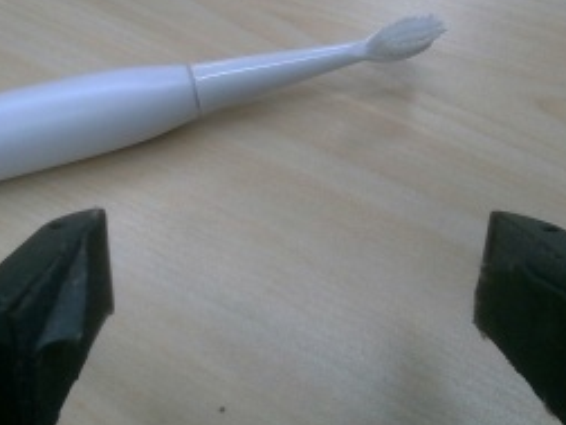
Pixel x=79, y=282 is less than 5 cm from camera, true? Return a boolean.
false
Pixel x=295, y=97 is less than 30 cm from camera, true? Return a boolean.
true
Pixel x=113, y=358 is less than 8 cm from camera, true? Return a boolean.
false
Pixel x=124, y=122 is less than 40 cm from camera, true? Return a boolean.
true
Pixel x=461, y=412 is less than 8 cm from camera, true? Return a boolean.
false
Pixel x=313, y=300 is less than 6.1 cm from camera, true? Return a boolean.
false
